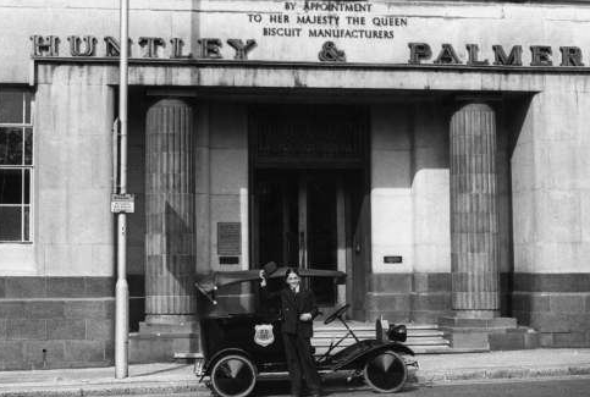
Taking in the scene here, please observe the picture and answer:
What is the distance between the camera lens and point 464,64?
20.2 metres

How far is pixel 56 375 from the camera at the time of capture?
1776cm

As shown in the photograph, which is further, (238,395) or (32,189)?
(32,189)

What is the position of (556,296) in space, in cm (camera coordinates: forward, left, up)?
(2040, -517, -193)

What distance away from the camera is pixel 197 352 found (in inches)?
753

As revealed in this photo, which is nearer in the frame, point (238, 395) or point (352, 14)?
point (238, 395)

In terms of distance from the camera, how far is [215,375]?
14.6 meters

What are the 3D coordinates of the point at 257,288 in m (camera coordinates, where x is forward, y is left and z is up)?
(21.38, 0.78, -1.87)

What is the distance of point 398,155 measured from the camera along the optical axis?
2213cm

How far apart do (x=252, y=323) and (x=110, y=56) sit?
679 cm

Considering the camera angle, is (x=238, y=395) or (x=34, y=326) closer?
(x=238, y=395)

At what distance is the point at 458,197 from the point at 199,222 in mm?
5243

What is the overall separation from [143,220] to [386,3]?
21.3 feet

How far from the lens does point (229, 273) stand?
16.0 metres

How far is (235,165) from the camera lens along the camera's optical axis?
2147 cm

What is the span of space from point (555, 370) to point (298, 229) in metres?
7.24

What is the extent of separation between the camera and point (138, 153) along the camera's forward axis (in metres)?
20.7

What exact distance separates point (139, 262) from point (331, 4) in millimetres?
6361

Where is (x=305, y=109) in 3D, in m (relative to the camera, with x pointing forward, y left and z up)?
(21.90, -0.23, 1.89)

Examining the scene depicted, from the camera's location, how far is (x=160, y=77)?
19.3 meters

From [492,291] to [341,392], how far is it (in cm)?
616
